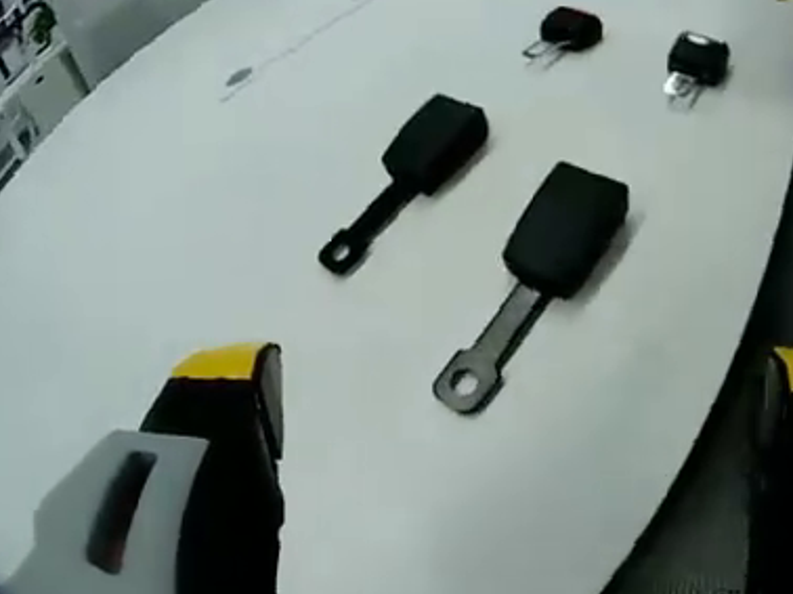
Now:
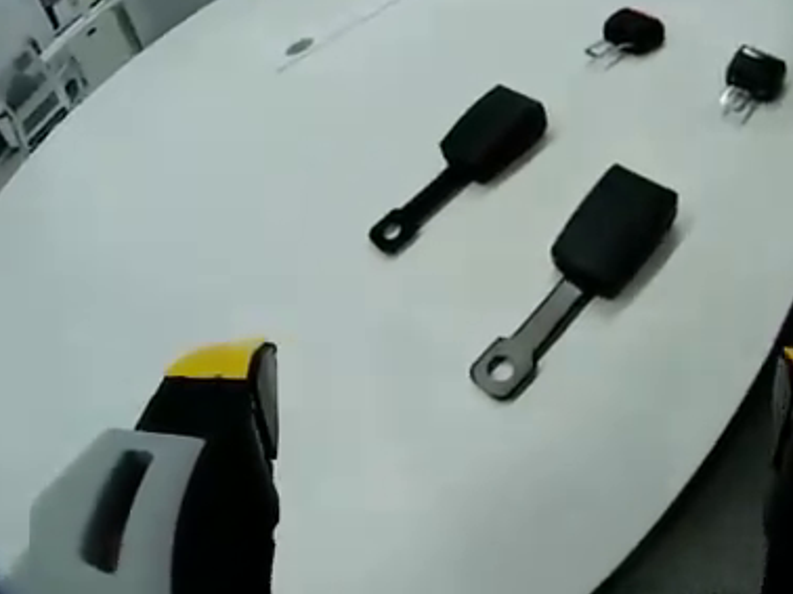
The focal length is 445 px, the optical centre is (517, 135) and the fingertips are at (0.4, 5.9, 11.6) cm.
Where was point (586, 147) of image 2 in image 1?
[530, 148]
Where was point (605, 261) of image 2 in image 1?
[559, 261]
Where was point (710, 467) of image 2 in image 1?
[690, 465]
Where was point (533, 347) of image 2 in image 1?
[495, 357]
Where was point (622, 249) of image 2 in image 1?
[575, 247]
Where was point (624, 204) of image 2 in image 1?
[573, 202]
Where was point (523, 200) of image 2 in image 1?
[470, 207]
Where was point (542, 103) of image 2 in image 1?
[482, 109]
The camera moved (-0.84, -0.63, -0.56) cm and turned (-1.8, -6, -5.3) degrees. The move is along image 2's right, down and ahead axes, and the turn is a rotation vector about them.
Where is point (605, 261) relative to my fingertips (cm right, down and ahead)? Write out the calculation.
Same point in image 1: (559, 261)
Lens distortion: too large to triangulate
Depth ≈ 22.9 cm
Right of the camera ≈ 4.7 cm
Down from the camera ≈ 6.8 cm
Offset = (right, down, depth) - fingertips = (4.7, 6.8, 22.9) - (0.4, 5.9, 11.6) = (4.3, 0.9, 11.3) cm
Between the fingers? no
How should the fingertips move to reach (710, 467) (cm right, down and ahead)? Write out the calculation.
Same point in image 1: (690, 465)
Lens distortion: too large to triangulate
Depth ≈ 16.1 cm
Right of the camera ≈ 9.6 cm
Down from the camera ≈ 16.6 cm
Offset = (right, down, depth) - fingertips = (9.6, 16.6, 16.1) - (0.4, 5.9, 11.6) = (9.2, 10.7, 4.5) cm
Between the fingers? no
